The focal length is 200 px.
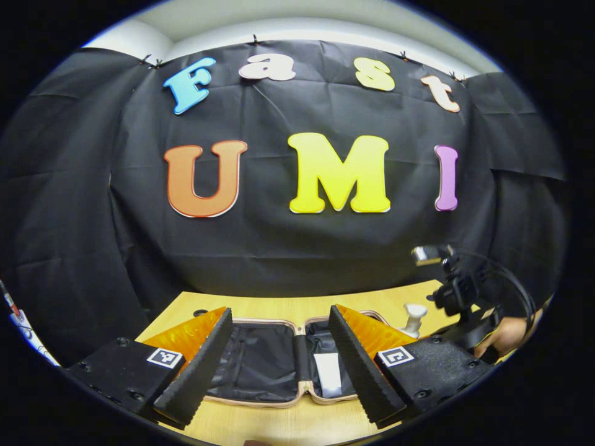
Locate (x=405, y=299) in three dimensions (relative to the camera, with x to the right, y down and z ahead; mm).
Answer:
(396, 311, 587)

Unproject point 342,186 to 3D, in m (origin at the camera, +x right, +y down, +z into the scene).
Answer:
(0.145, -0.134, 0.609)

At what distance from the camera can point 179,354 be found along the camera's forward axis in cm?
5.9

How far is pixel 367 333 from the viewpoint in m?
0.095

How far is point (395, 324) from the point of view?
461 millimetres

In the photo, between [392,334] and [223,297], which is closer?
[392,334]

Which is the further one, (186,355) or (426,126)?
(426,126)

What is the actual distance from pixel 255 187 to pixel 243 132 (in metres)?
0.225

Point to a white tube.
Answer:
(328, 374)

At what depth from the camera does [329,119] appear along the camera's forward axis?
1.911 ft

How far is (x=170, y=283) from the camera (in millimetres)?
623

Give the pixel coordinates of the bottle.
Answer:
(414, 317)

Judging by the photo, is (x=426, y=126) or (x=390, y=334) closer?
(x=390, y=334)

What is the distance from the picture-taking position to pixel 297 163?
597 mm

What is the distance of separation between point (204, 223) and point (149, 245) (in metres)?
0.260

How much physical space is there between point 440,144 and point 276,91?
704 mm

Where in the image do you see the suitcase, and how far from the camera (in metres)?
(260, 362), 0.300 metres

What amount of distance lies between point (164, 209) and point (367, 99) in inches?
35.15

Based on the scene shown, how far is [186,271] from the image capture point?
61.8 centimetres

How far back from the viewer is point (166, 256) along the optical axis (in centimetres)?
59.9
